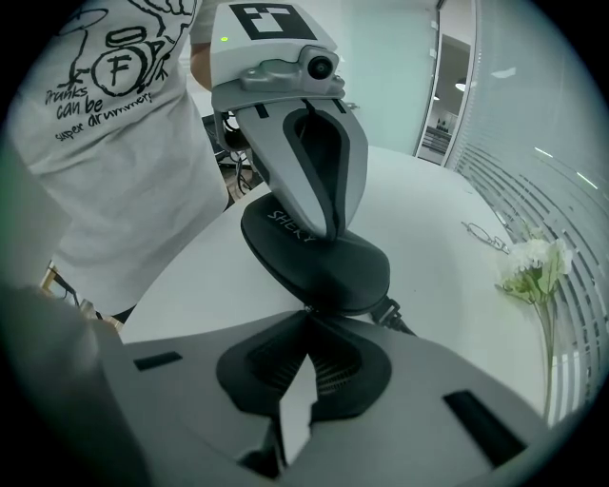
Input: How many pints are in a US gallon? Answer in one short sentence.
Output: There are 8 pints in a US gallon.
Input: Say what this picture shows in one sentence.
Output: A fisheye view shows grey grippers around a black case on a white table, with a person in a printed white shirt standing nearby.
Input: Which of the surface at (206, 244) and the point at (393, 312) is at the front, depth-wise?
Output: The nearer one is the point at (393, 312).
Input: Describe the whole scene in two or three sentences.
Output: A wide-angle camera looks over a white table where a dark rounded case sits between a near gripper and another grey gripper that carries a camera and a square black-and-white marker. A person in a white shirt with a black drawing and writing stands on the left. On the right are a pale flower with green leaves and a glass wall with striped markings.
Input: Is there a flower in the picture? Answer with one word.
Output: Yes
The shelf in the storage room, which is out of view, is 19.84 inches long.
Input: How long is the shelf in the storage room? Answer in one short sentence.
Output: The shelf is 19.84 inches long.
